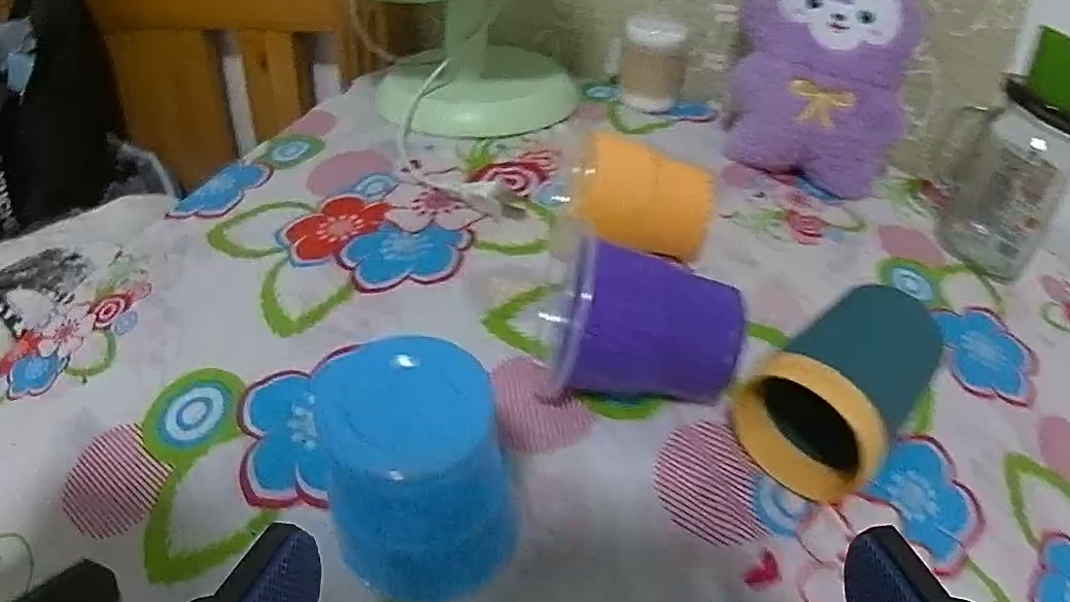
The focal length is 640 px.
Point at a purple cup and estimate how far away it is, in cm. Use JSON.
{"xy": [634, 326], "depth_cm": 24.3}
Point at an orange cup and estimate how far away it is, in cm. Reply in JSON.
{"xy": [646, 200], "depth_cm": 32.1}
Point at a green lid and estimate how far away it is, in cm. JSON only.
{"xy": [1063, 74], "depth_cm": 29.7}
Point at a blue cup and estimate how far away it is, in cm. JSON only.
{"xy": [422, 507], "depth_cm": 16.6}
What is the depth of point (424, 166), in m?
0.418
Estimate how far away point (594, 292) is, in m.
0.236
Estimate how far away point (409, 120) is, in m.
0.452
